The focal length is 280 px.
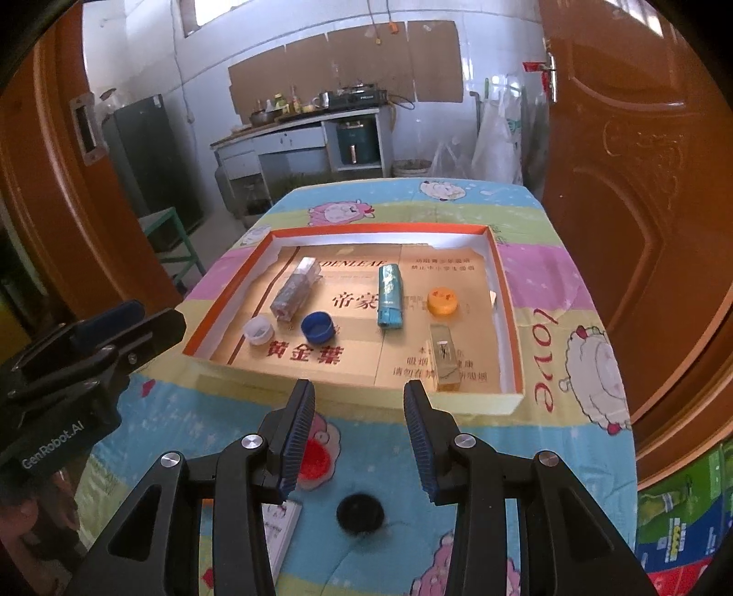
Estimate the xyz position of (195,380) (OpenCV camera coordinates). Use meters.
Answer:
(-0.171, 0.069, 0.251)

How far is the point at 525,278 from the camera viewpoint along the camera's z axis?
28.7 cm

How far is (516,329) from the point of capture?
0.20 meters

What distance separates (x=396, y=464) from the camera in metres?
0.17

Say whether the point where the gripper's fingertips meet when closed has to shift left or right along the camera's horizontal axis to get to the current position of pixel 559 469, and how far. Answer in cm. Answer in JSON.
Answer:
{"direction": "right", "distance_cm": 5.5}

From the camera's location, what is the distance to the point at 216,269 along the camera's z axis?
39.8cm

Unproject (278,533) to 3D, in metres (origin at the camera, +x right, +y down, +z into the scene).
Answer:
(-0.054, 0.144, 0.138)

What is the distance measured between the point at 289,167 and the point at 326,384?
82.60 inches

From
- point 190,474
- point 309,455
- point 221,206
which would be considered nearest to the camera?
point 190,474

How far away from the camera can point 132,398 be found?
0.24m

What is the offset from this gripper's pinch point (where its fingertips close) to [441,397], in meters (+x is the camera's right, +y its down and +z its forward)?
(0.052, 0.019, 0.048)

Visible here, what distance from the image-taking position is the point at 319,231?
371 mm

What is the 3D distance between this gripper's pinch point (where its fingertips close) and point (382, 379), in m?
0.10

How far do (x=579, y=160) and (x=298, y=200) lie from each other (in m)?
0.77

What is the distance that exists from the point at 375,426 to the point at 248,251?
34.4cm

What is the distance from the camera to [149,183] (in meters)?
1.80

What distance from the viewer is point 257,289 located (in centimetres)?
33.4

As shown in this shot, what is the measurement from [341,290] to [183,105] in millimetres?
2910

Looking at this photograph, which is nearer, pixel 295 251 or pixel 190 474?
pixel 190 474

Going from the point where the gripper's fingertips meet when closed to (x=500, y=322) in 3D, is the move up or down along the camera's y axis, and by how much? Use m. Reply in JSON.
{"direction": "up", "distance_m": 0.028}

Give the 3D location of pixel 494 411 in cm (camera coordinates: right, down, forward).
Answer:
(9.7, 7.1, 18.2)

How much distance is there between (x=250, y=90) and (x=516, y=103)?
1.95 meters

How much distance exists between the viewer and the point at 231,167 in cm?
167.9

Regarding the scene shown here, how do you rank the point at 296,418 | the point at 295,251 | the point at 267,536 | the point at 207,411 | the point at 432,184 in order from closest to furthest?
1. the point at 296,418
2. the point at 267,536
3. the point at 207,411
4. the point at 295,251
5. the point at 432,184

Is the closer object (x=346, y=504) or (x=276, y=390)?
(x=346, y=504)

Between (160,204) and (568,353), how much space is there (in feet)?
9.53

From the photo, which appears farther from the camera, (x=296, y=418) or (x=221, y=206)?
(x=221, y=206)
